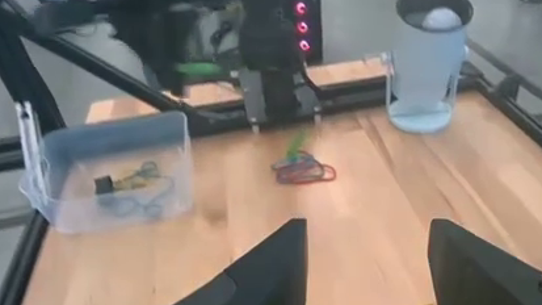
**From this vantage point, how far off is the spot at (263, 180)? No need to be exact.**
622 millimeters

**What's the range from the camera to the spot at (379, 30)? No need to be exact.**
3336 millimeters

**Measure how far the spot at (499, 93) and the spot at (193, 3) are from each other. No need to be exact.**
563 millimeters

